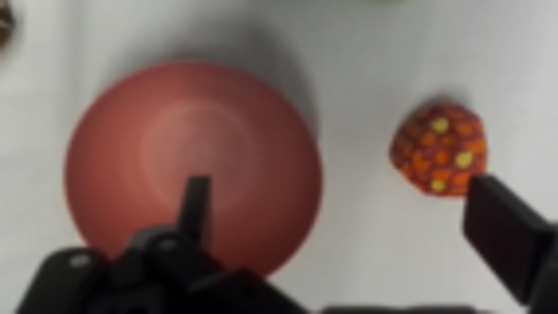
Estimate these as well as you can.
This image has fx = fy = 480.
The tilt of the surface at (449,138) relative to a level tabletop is 35°.
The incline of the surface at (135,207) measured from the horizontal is 55°.
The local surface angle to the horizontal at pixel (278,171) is 50°.
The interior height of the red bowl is 5.4 centimetres.
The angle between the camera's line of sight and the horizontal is 70°.
